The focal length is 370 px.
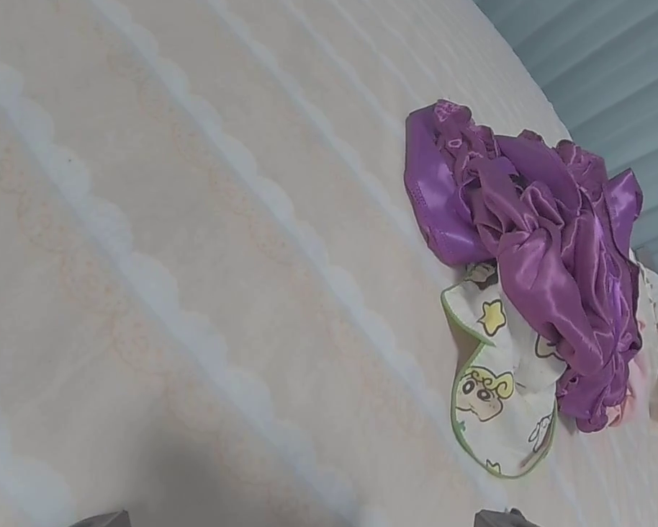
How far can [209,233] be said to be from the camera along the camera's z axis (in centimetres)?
15.5

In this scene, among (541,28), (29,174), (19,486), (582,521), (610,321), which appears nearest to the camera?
(19,486)

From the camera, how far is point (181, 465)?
109 millimetres

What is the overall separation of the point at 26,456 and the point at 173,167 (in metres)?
0.127

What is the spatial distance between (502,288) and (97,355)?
20.7cm

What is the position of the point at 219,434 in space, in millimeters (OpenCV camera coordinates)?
(-40, 61, 122)

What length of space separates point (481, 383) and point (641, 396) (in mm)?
318

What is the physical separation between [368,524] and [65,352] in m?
0.145

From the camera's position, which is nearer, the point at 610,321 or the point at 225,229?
the point at 225,229

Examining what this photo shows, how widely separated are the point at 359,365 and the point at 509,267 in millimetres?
105

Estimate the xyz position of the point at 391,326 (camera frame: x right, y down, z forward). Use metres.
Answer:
(0.034, 0.034, 0.201)

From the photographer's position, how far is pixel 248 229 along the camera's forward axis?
0.555ft

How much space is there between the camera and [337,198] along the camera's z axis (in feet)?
0.708

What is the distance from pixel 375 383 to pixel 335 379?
0.025 meters

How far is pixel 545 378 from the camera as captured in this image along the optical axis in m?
0.209

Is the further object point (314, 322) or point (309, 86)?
point (309, 86)

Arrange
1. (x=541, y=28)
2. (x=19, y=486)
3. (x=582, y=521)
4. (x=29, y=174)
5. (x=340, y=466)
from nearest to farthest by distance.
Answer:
(x=19, y=486), (x=29, y=174), (x=340, y=466), (x=582, y=521), (x=541, y=28)

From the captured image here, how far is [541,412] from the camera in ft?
0.751

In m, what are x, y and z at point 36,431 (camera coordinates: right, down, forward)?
(-0.090, 0.048, 0.086)

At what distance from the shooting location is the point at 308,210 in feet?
0.646

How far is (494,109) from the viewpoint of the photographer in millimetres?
514

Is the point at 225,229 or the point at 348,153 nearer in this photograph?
the point at 225,229

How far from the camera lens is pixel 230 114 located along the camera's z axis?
19.2 cm
